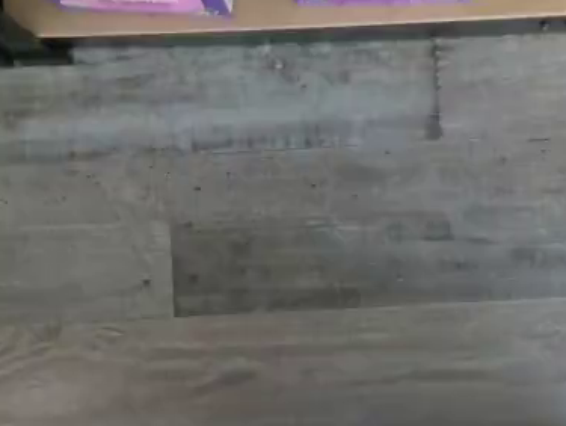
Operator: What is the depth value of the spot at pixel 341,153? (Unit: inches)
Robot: Estimated at 31.4 in.
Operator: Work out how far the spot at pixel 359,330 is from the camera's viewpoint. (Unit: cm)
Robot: Depth: 77.8 cm.
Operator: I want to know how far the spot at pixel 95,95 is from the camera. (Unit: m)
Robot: Roughly 0.826 m from the viewpoint.
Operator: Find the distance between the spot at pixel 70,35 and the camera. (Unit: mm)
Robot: 760 mm or so.
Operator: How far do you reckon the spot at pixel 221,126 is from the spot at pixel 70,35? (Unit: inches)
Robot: 5.7 in or so.
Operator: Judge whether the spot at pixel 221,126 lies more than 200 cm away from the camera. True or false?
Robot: False
